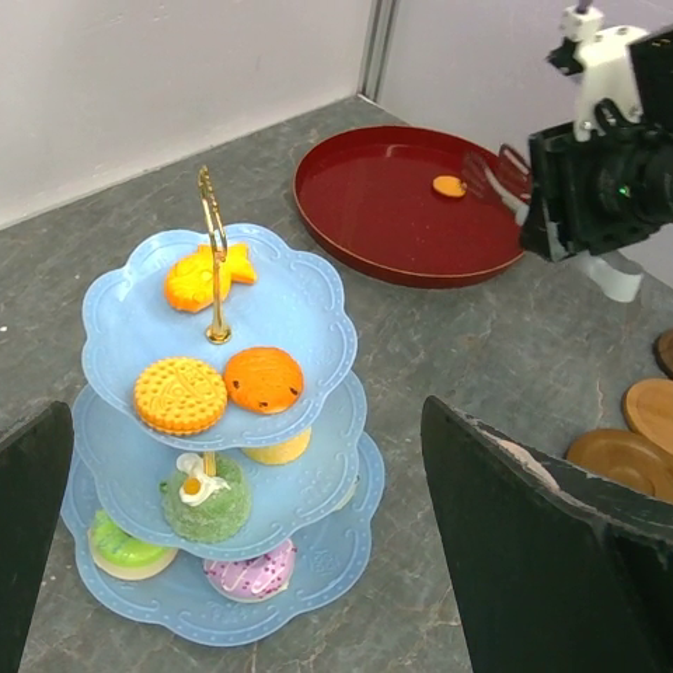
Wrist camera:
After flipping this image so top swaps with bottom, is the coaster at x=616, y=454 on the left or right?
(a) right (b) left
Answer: a
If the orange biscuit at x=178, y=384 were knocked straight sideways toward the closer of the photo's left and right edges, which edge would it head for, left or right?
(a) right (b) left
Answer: b
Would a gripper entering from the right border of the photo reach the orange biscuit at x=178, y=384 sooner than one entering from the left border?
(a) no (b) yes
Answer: a
